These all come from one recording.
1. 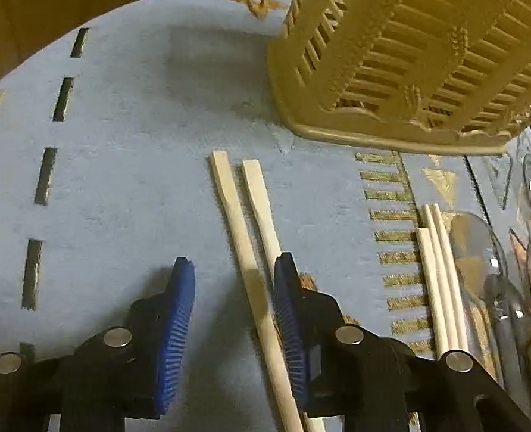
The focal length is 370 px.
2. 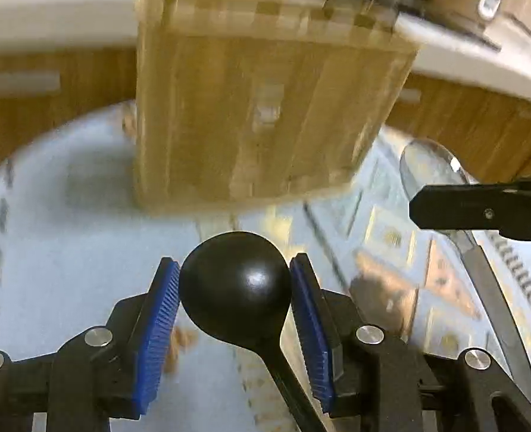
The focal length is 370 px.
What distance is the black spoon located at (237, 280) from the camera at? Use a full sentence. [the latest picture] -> The black spoon located at (237, 280) appears at a camera distance of 12 centimetres.
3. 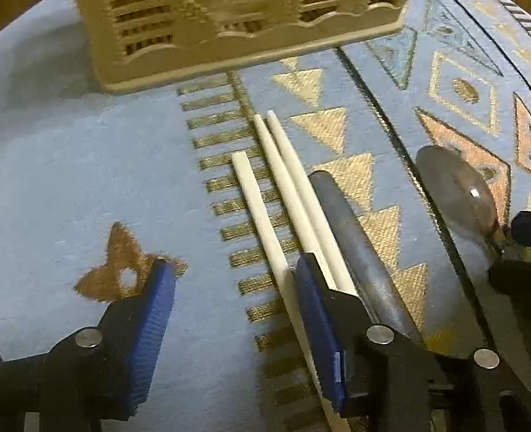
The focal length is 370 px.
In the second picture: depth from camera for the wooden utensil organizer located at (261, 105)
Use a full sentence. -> The wooden utensil organizer located at (261, 105) is at a depth of 21 centimetres.
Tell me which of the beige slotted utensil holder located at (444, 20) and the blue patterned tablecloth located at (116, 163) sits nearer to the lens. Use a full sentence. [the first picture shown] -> Of the beige slotted utensil holder located at (444, 20) and the blue patterned tablecloth located at (116, 163), nearest the camera position is the beige slotted utensil holder.
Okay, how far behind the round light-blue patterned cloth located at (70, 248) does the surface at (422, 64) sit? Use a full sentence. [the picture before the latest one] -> The surface at (422, 64) sits deeper in the scene than the round light-blue patterned cloth located at (70, 248), by 22 centimetres.
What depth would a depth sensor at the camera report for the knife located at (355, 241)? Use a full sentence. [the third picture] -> The distance between the lens and the knife located at (355, 241) is 14 centimetres.
